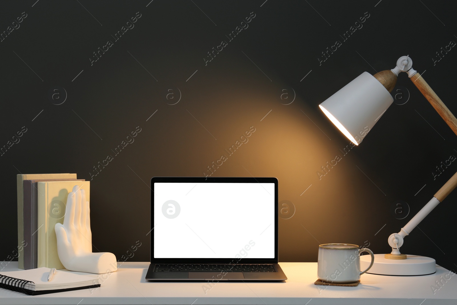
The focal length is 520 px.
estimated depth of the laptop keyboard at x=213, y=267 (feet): 4.0
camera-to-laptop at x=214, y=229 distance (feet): 4.2
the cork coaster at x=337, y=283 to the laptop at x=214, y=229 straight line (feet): 1.1
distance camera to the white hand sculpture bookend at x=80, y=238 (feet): 4.1
